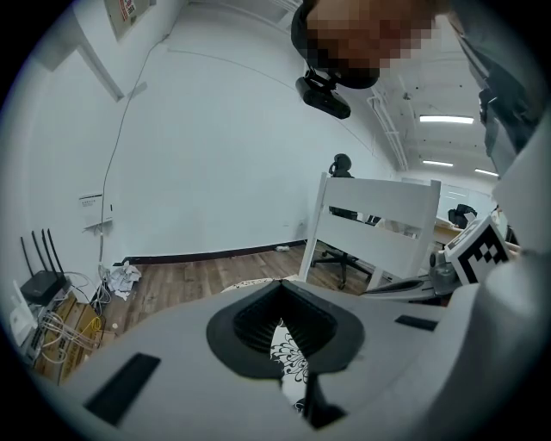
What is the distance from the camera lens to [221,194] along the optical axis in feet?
3.686

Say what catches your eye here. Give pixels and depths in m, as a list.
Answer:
- black office chair (342, 169): 0.997 m

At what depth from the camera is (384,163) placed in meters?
3.015

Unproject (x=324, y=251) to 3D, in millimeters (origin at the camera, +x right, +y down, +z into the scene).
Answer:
(621, 426, 1653)

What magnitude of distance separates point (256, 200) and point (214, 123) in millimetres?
824

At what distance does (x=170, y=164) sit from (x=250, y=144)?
73.2cm

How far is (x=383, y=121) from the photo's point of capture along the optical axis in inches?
73.76

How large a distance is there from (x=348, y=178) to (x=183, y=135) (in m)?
1.217

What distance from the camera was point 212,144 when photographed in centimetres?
96.2

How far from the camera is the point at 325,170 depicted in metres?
1.739

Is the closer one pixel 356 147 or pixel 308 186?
pixel 308 186

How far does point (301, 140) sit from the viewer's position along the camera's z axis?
4.666ft

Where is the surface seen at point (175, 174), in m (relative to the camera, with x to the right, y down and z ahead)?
(-0.833, -0.366, 0.870)

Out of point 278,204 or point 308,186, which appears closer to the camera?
point 278,204

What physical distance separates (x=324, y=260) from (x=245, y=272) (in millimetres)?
779

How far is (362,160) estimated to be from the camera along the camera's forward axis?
2273 millimetres

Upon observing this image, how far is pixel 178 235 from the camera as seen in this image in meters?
0.991

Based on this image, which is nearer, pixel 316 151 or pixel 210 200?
pixel 210 200
